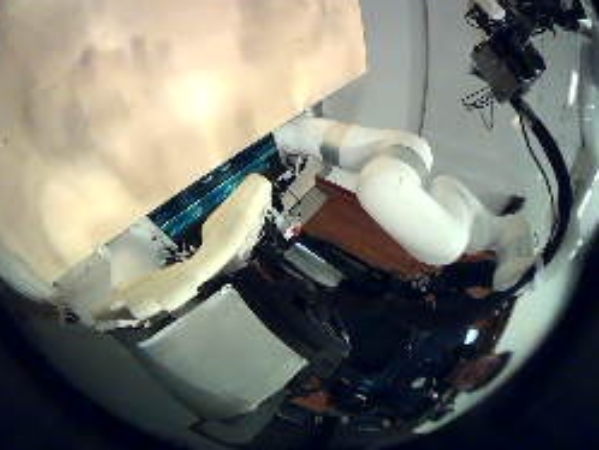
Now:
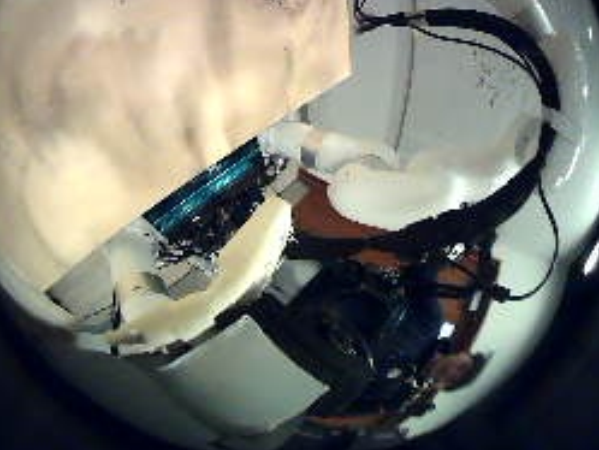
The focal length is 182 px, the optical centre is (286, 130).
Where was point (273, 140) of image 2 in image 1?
[290, 137]
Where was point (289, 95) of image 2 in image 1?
[302, 92]
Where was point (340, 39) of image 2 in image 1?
[353, 32]
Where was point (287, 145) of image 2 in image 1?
[306, 142]
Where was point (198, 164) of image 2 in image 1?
[206, 165]
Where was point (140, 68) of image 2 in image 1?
[145, 64]
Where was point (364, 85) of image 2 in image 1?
[380, 86]
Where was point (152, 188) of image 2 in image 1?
[157, 190]
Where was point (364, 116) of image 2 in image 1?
[382, 119]
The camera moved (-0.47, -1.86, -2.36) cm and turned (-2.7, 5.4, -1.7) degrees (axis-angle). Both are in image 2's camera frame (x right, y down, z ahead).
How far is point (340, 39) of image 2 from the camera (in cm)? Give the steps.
Same point in image 1: (353, 32)
Lens distortion: too large to triangulate
Depth by eye ≈ 54.4 cm
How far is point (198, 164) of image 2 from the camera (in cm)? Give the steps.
Same point in image 1: (206, 165)
Lens distortion: too large to triangulate
Depth by eye ≈ 31.4 cm
